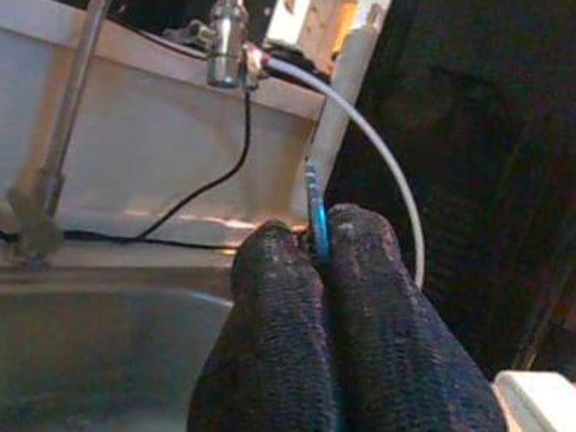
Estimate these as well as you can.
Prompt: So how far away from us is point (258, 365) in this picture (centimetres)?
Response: 6.2 cm

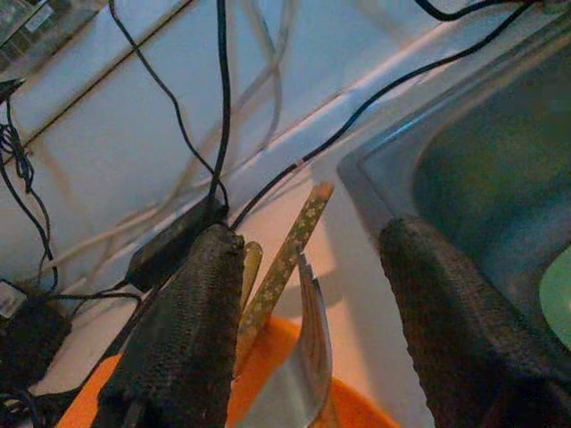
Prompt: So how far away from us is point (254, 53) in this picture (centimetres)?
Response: 35.7 cm

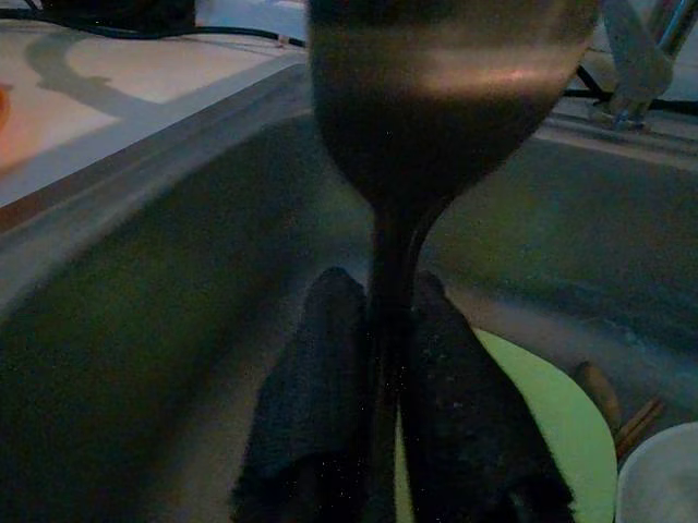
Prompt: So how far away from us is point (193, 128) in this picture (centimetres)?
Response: 25.4 cm

